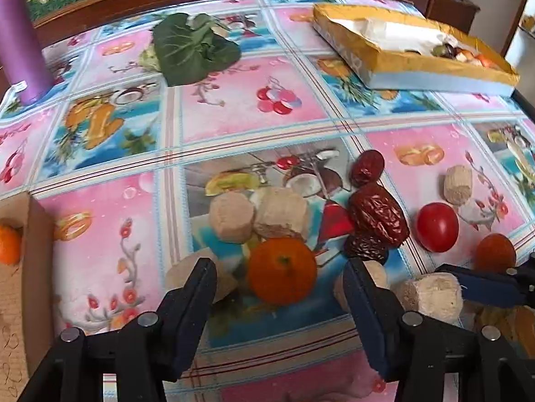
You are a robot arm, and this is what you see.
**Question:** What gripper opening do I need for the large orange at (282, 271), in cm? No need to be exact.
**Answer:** approximately 3 cm

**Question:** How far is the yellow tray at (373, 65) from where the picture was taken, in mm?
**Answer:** approximately 242 mm

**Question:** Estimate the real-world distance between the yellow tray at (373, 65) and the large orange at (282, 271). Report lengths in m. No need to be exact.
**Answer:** approximately 0.22 m

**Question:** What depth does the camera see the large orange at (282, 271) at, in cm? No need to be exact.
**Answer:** approximately 13 cm

